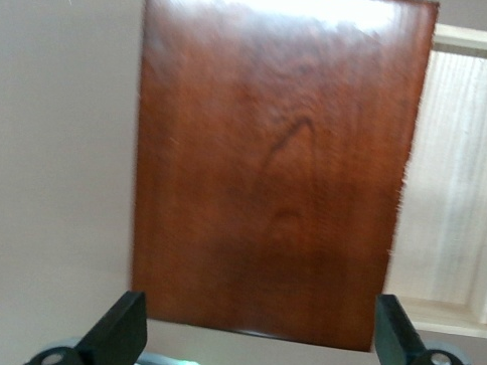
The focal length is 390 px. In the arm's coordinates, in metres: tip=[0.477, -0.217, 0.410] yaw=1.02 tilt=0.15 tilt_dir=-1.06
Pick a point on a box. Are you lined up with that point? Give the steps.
Box: at (273, 153)
Where the gripper would land: (290, 177)
Gap right in the picture ≈ -0.016 m
Gap up in the picture ≈ 0.023 m
Picture right, in the arm's axes = (cos(yaw), sin(yaw)) = (cos(1.02), sin(1.02)) = (0.523, 0.852)
Picture up, in the arm's axes = (-sin(yaw), cos(yaw)) = (-0.852, 0.523)
Move = gap right × picture right + gap up × picture up = -0.016 × (0.523, 0.852) + 0.023 × (-0.852, 0.523) = (-0.028, -0.002) m
New position = tip + move = (0.477, -0.217) + (-0.028, -0.002) = (0.449, -0.219) m
Distance to move = √((-0.028)² + (-0.002)²) = 0.028 m
Lined up (within 0.02 m)? 0.028 ≥ 0.02, so no
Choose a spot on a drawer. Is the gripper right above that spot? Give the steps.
Drawer: at (465, 193)
Where the gripper would land: (290, 177)
Gap right in the picture ≈ 0.197 m
Gap up in the picture ≈ -0.046 m
Picture right, in the arm's axes = (cos(yaw), sin(yaw)) = (cos(1.02), sin(1.02)) = (0.523, 0.852)
Picture up, in the arm's axes = (-sin(yaw), cos(yaw)) = (-0.852, 0.523)
Move = gap right × picture right + gap up × picture up = 0.197 × (0.523, 0.852) + (-0.046) × (-0.852, 0.523) = (0.142, 0.144) m
New position = tip + move = (0.477, -0.217) + (0.142, 0.144) = (0.619, -0.073) m
Distance to move = √(0.142² + 0.144²) = 0.202 m
Lined up (within 0.02 m)? 0.202 ≥ 0.02, so no
